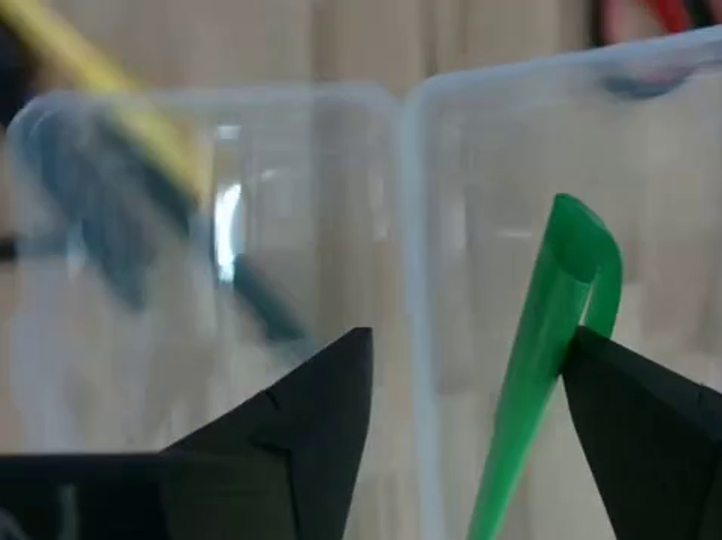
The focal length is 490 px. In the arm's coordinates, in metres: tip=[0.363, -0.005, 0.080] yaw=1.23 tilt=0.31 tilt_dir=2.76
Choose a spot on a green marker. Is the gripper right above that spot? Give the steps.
Green marker: pixel (546, 340)
Where the gripper would land: (455, 305)
Gap right in the picture ~ 0.014 m
Gap up in the picture ~ 0.004 m
Picture right, in the arm's axes = (cos(yaw), sin(yaw)) = (cos(1.23), sin(1.23)) = (0.334, 0.942)
Picture up, in the arm's axes = (-sin(yaw), cos(yaw)) = (-0.942, 0.334)
Move = gap right * picture right + gap up * picture up = 0.014 * (0.334, 0.942) + 0.004 * (-0.942, 0.334) = (0.001, 0.015) m
Target = tip + move = (0.363, -0.005) + (0.001, 0.015) = (0.364, 0.010) m
Length of the move = sqrt(0.001**2 + 0.015**2) = 0.015 m
Lined up (within 0.02 m)? 0.015 < 0.02, so yes
